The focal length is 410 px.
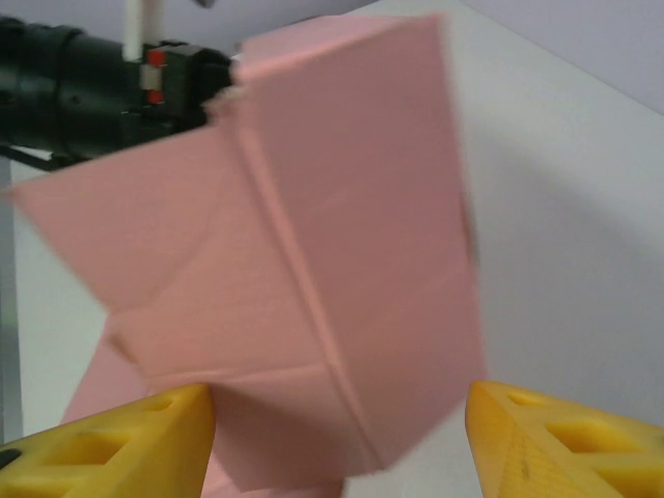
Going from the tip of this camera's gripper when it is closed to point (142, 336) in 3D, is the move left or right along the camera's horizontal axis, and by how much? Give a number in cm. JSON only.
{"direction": "left", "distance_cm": 4.1}

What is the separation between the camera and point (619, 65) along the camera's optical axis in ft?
1.529

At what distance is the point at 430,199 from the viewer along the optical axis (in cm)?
8.3

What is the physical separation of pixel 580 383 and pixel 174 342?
0.315 meters

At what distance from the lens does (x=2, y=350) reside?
366 millimetres

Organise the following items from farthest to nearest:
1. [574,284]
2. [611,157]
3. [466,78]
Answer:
1. [466,78]
2. [611,157]
3. [574,284]

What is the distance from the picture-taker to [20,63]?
0.157 meters

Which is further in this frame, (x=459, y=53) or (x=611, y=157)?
(x=459, y=53)

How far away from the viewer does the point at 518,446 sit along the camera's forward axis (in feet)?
0.228

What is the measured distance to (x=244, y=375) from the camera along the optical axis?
0.089 m

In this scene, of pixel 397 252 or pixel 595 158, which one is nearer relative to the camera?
pixel 397 252

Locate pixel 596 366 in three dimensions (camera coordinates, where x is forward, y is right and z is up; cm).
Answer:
(30.4, 19.9, -9.0)

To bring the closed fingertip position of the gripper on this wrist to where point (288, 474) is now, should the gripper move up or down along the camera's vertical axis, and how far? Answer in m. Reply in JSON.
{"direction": "down", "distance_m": 0.025}

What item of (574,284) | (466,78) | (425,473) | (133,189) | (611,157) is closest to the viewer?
(133,189)

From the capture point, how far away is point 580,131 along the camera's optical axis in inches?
17.77

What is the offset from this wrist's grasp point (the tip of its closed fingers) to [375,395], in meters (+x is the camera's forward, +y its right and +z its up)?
(0.003, 0.009, 0.001)

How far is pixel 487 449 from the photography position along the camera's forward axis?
83 millimetres

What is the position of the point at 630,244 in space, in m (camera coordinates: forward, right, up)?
(0.362, 0.267, 0.004)

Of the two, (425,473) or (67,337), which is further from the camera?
(67,337)

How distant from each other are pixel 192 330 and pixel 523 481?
0.067 m

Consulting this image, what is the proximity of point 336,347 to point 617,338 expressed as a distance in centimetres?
32.3

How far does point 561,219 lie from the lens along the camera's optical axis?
38.5 centimetres

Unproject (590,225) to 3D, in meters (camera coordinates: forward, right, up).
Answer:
(0.378, 0.242, 0.021)

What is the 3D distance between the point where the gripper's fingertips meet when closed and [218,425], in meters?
0.030

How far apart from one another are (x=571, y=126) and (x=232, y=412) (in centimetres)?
50.0

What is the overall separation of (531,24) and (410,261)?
611mm
